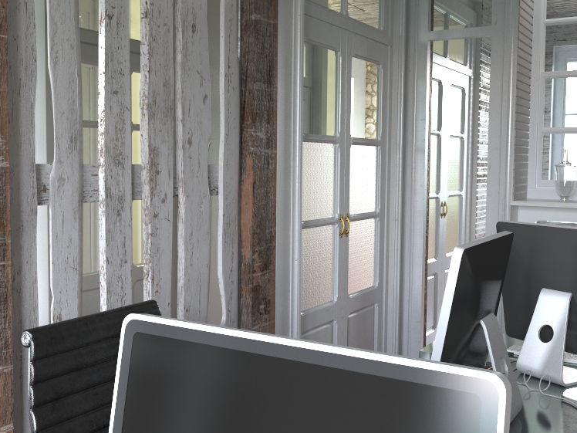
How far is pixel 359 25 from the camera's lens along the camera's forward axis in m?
3.56

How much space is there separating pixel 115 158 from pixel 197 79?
49cm

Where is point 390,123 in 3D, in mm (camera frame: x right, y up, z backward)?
(599, 547, -3973)

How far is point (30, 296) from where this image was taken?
6.37 ft

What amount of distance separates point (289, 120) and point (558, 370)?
1.51 m

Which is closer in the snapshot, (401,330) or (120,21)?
(120,21)

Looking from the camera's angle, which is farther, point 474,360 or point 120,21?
point 120,21

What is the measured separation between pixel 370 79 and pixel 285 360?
3200mm

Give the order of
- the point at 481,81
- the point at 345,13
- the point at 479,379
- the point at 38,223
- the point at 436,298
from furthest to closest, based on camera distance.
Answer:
the point at 481,81 → the point at 436,298 → the point at 38,223 → the point at 345,13 → the point at 479,379

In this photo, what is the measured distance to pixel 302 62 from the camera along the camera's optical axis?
2.99 meters

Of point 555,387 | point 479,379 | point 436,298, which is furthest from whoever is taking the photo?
point 436,298

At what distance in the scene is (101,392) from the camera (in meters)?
1.71

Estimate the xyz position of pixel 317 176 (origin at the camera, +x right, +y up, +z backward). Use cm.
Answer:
(14, 20, -332)

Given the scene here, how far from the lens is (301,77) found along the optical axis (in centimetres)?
299

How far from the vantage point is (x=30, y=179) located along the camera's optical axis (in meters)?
1.92

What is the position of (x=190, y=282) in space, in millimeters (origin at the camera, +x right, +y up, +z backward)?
(-358, -244, -2533)

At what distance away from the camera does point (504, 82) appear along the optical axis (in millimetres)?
3742

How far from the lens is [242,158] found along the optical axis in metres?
2.77

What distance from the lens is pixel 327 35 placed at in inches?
130

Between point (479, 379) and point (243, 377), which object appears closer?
point (479, 379)

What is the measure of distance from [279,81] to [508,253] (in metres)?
1.36

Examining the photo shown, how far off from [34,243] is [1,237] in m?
0.14

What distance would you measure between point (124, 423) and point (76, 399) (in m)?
0.86
